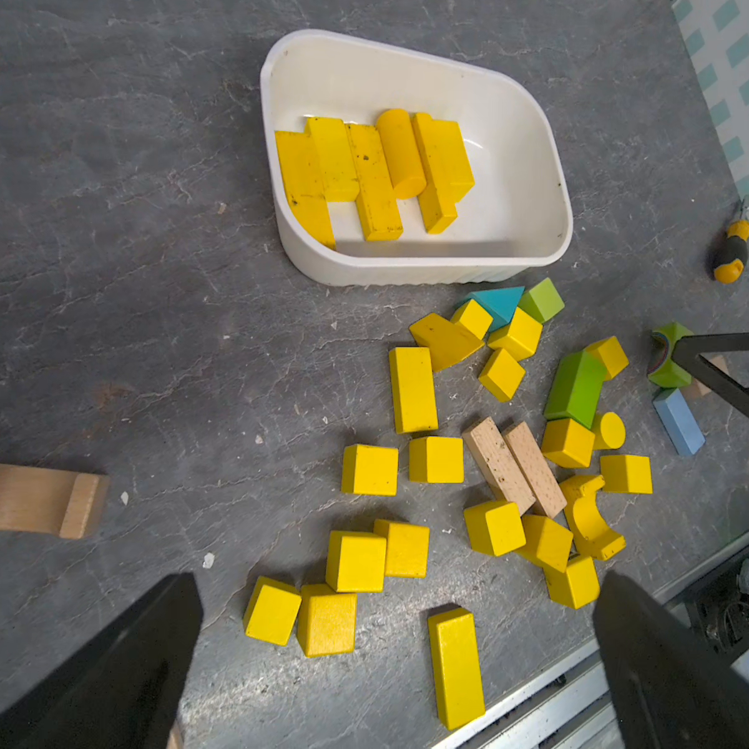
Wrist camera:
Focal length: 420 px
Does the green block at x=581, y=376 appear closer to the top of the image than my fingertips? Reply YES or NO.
YES.
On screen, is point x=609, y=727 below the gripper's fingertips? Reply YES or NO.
YES.
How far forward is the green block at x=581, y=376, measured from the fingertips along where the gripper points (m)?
0.260 m.
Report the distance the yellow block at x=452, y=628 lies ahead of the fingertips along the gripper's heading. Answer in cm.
11.7 cm.
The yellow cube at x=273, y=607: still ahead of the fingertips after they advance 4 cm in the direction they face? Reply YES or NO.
YES.
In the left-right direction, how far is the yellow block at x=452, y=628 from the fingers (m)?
Right: 0.041 m.
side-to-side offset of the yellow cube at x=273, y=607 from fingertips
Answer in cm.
Left: 6.8 cm.
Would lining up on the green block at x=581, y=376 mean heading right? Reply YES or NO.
YES.
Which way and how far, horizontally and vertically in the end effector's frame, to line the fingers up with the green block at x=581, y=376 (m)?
Right: 0.166 m, down: 0.086 m.
